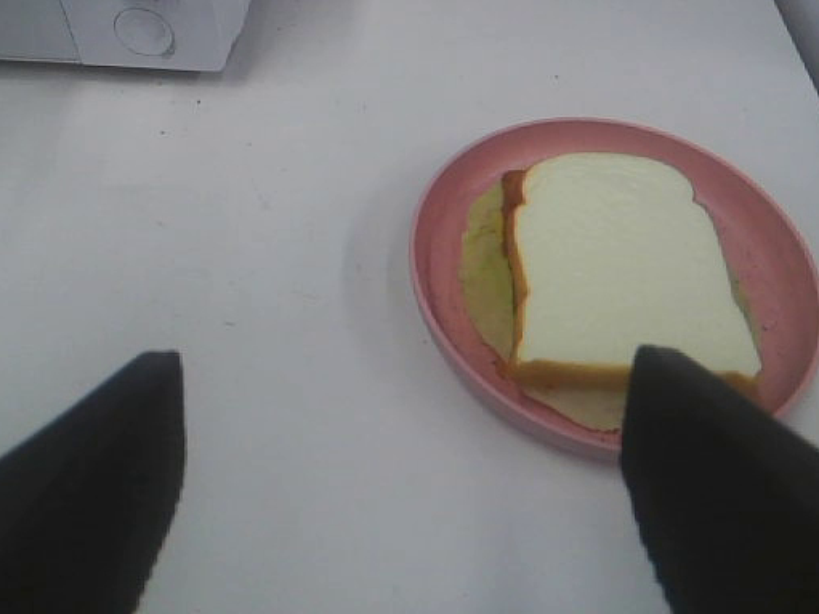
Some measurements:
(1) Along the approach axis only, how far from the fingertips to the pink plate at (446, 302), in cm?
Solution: Close to 26.2 centimeters.
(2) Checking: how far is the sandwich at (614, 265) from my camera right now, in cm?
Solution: 38.3 centimeters, roughly.
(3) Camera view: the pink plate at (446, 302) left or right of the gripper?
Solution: right
